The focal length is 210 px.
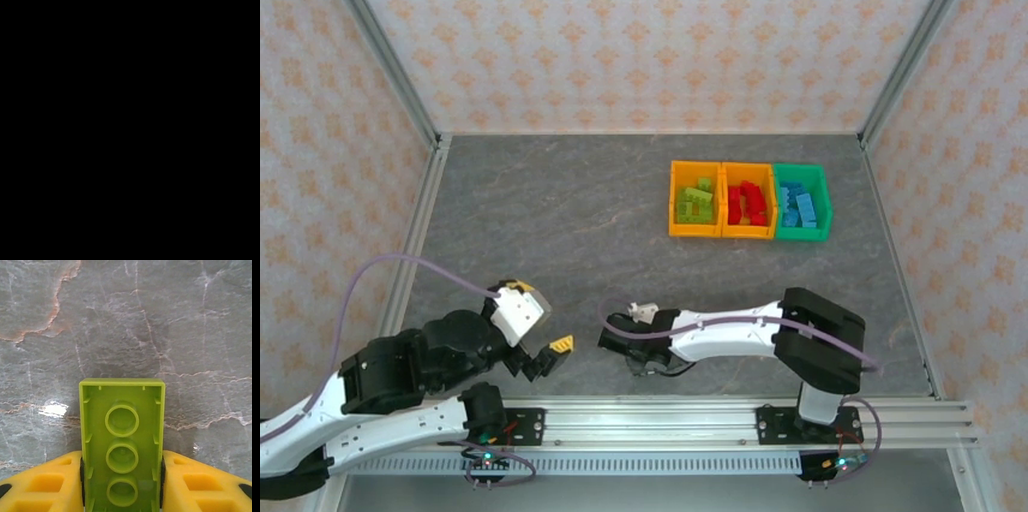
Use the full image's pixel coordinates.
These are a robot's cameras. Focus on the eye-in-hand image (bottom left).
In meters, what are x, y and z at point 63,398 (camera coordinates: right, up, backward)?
(-0.028, -0.006, -0.092)

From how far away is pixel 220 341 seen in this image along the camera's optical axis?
8.5 cm

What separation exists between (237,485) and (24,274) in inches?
4.30

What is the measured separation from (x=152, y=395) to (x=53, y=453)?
56 mm

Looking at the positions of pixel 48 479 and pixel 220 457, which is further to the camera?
pixel 220 457

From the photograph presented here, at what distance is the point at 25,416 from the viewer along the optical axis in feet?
0.308

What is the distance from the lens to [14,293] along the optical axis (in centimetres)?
8.3

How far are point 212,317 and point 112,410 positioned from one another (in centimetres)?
5.5

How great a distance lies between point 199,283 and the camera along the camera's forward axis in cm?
8.1

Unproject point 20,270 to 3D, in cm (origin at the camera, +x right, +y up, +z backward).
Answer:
(-4.3, 4.7, -8.1)

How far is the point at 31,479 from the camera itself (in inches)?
2.68

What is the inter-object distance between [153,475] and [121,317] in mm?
66

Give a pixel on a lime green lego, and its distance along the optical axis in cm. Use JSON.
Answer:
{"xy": [121, 418], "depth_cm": 8.2}

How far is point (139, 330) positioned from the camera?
85 millimetres

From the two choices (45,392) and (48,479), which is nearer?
(48,479)

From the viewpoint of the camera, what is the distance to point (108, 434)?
85 millimetres

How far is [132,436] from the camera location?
8.4 cm
